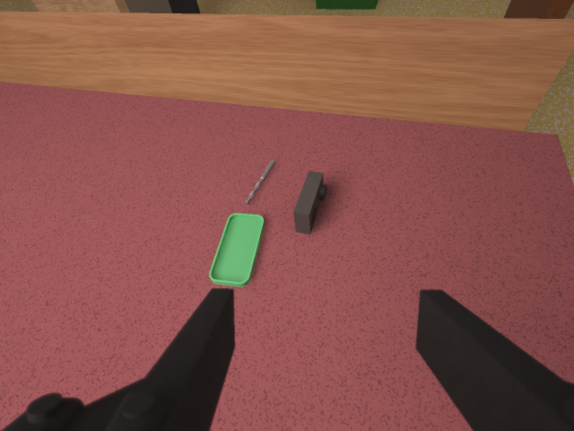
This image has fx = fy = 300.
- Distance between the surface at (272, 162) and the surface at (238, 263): 21 centimeters
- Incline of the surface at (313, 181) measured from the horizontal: 0 deg
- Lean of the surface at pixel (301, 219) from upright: 0 deg
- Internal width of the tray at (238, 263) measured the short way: 5 centimeters
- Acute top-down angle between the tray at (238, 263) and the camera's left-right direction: 81 deg
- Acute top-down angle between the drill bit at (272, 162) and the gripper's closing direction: 67 deg
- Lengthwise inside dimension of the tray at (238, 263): 11 centimeters
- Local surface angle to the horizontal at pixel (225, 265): 0 deg
